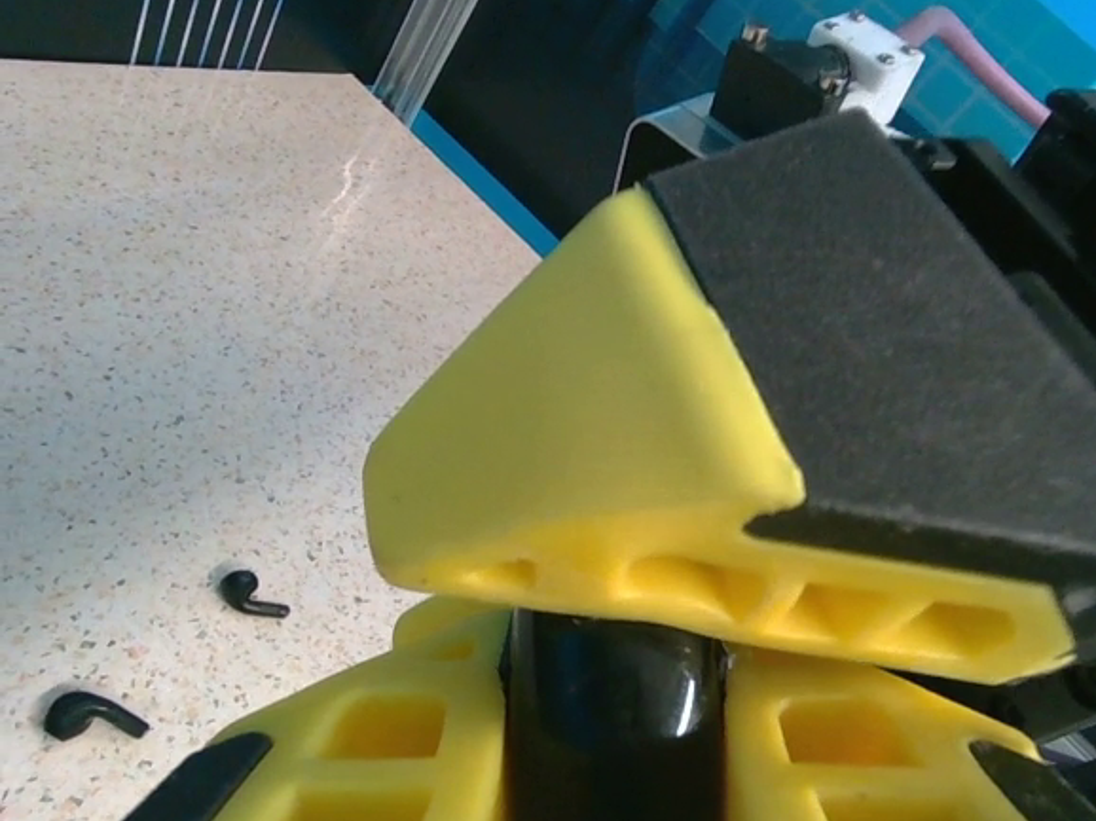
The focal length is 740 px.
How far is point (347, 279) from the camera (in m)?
0.52
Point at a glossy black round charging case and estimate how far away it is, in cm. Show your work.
Position in the image: (607, 730)
Edge pixels: (507, 727), (723, 727)
Span in the image = 723 - 507 = 216 px
Actual span ≈ 2.0 cm
Depth = focal length · actual span / span in the image = 740 · 2.0 / 216 = 6.9 cm
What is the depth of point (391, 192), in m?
0.63
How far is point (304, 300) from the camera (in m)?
0.48
